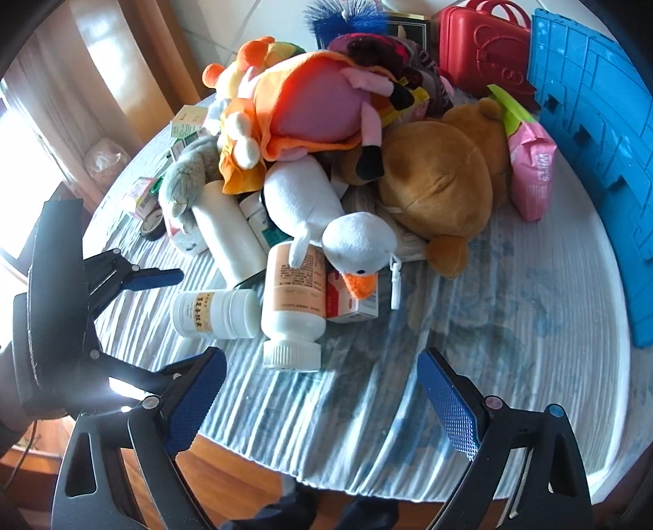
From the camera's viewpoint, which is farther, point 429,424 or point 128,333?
point 128,333

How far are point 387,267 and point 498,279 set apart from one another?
117 millimetres

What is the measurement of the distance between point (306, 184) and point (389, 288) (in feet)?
0.381

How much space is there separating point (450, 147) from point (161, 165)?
1.811 feet

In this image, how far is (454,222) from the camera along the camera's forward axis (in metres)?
0.178

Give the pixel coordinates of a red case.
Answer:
[481, 45]

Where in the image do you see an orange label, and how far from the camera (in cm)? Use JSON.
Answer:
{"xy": [294, 294], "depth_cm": 18.4}

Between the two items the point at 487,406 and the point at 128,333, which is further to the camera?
the point at 128,333

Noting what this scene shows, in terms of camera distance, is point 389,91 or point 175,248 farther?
point 175,248

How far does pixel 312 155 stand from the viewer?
7.28 inches

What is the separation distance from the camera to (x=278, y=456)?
0.563 feet

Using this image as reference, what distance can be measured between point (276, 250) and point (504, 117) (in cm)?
26.0

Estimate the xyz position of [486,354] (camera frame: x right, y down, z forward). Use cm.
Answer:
(14.5, 6.7, 18.0)

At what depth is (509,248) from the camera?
21.9 cm

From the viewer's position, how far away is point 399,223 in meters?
0.223

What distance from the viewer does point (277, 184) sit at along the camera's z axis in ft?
0.585

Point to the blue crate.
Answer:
(591, 122)

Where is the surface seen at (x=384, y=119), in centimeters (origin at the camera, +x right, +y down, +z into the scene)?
(5.3, -13.6, 17.9)

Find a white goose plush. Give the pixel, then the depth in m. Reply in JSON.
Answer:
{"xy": [355, 245], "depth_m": 0.148}

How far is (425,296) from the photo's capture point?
214 millimetres

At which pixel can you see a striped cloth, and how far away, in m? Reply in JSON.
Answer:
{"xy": [510, 326], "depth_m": 0.185}

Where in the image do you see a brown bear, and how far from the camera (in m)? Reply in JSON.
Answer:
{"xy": [440, 179], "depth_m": 0.164}

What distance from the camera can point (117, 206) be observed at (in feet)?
1.342
